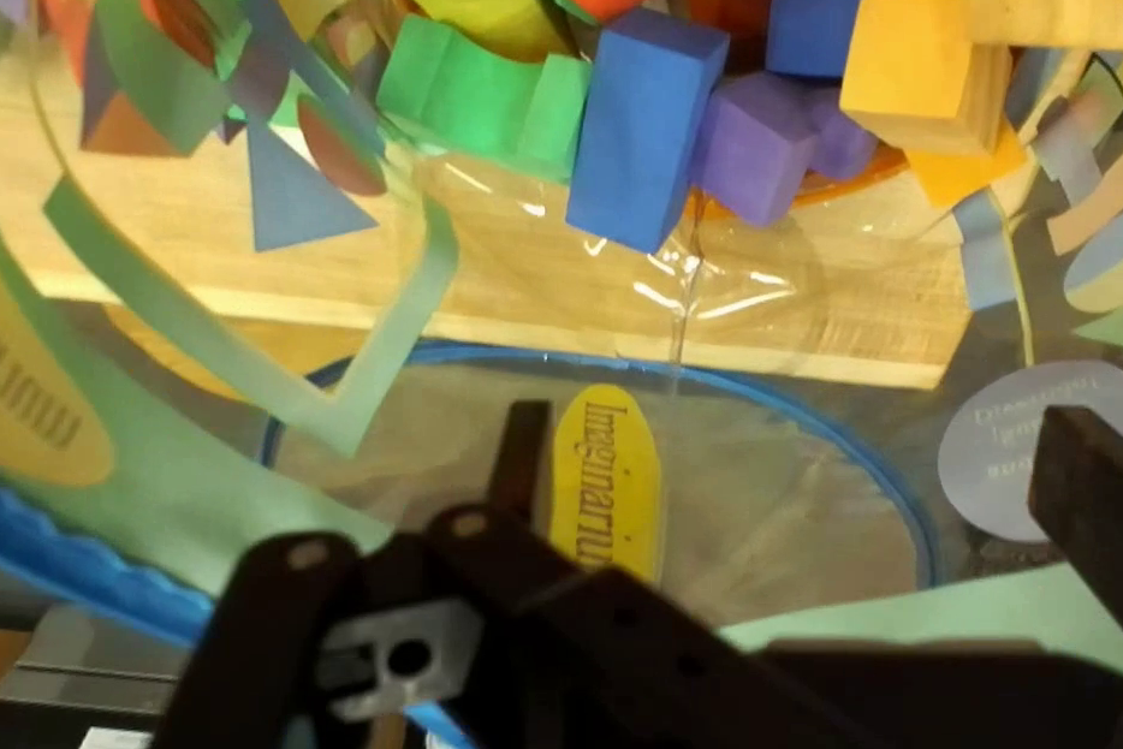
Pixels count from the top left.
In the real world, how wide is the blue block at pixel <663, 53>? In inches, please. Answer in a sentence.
Measured across, the blue block at pixel <663, 53> comes to 1.6 in.
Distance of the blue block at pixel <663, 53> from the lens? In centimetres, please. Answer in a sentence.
From the viewpoint of this photo, the blue block at pixel <663, 53> is 28.9 cm away.
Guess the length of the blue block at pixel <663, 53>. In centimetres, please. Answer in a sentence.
The overall length of the blue block at pixel <663, 53> works out to 8.0 cm.
